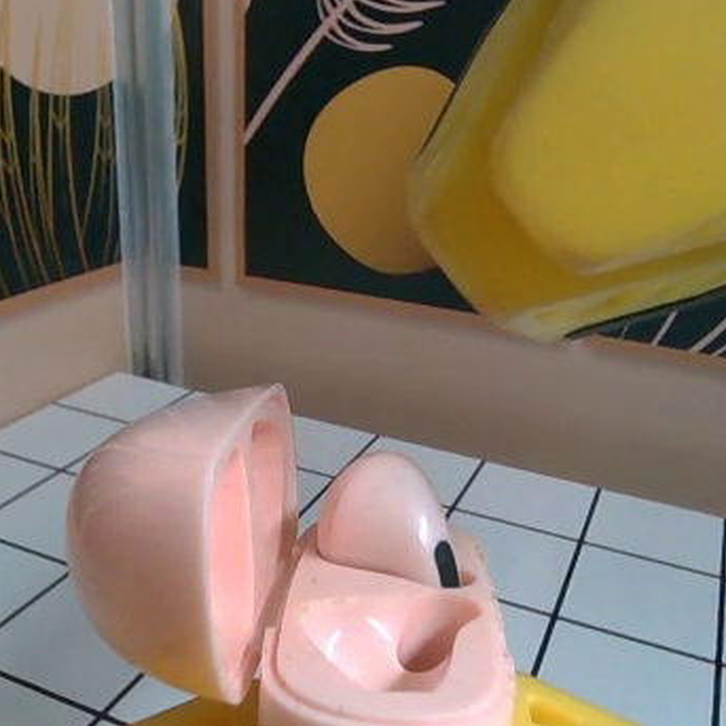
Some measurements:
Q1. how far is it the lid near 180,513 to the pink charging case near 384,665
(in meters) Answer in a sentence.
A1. Measured in 3D, the distance from the lid near 180,513 to the pink charging case near 384,665 is 0.02 metres.

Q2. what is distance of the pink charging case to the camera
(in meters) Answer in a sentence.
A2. The pink charging case lies at roughly 0.07 metres from the camera.

